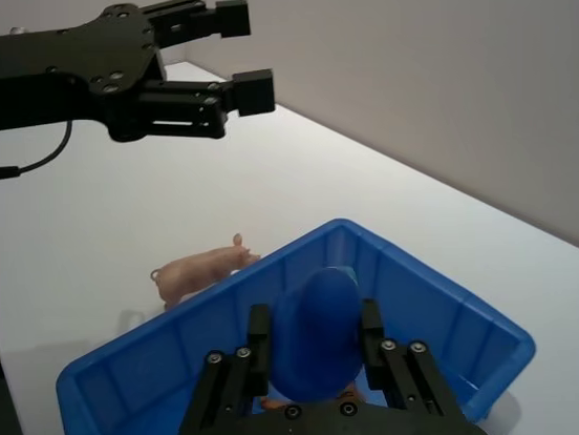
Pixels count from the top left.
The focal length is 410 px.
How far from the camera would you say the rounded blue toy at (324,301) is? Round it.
~16 cm
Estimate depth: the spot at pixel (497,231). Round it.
~46 cm
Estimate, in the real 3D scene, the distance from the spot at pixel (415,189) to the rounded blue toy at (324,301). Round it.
~41 cm
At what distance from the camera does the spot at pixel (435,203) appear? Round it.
~51 cm
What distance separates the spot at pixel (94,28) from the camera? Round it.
~21 cm
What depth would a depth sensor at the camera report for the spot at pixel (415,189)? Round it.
~53 cm
